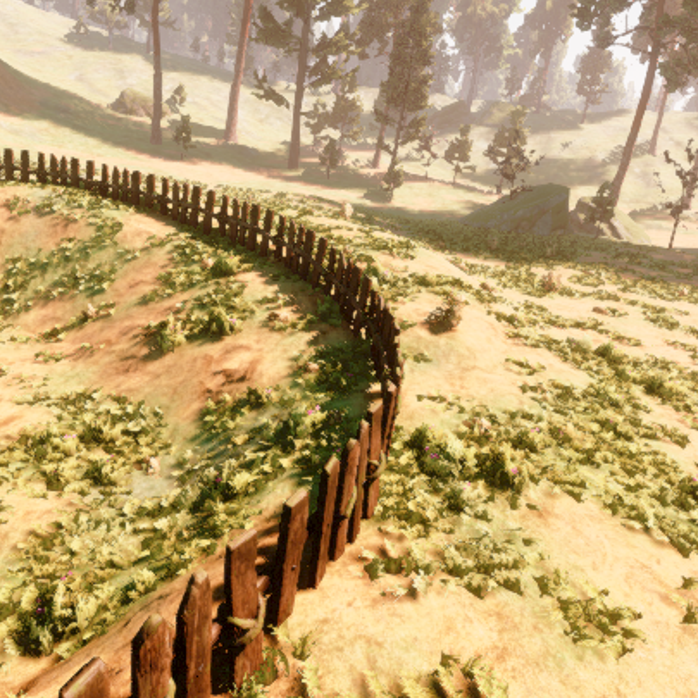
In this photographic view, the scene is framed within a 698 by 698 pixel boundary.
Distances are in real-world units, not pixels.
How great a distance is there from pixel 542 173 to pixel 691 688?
67803 millimetres

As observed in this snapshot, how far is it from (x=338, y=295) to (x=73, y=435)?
20.0 ft

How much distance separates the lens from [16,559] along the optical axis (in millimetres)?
6861

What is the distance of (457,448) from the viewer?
747 centimetres

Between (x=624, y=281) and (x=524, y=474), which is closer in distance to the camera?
(x=524, y=474)

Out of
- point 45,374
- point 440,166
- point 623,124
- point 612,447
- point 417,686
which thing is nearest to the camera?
point 417,686

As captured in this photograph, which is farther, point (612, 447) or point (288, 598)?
point (612, 447)

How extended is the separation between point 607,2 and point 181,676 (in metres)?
50.3

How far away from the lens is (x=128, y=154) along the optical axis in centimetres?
4234

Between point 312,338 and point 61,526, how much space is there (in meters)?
5.69

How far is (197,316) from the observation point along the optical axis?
496 inches

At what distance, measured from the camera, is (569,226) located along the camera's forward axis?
37.1 m

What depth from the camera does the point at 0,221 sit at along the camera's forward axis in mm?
15909

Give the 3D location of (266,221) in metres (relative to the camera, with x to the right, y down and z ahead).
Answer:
(-2.30, -3.56, 14.85)

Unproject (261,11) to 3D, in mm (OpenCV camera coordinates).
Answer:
(-7389, -28375, 43402)

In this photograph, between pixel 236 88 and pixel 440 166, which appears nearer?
pixel 236 88

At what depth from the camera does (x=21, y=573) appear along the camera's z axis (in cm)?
660

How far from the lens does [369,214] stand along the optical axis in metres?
36.1

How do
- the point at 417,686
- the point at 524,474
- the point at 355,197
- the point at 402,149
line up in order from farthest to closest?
the point at 402,149
the point at 355,197
the point at 524,474
the point at 417,686

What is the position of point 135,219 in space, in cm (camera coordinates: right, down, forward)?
(-659, -402, 1644)

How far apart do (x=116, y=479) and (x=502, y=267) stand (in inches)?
724

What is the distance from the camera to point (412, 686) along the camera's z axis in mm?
4437

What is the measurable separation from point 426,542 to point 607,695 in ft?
6.68
